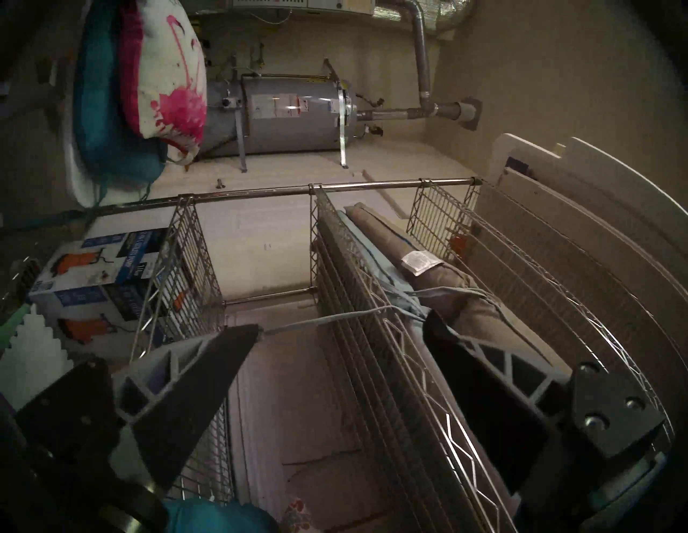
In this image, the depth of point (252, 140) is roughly 2.16 meters.
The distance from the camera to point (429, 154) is 2.76 meters.
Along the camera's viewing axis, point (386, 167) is 2.35 meters out.
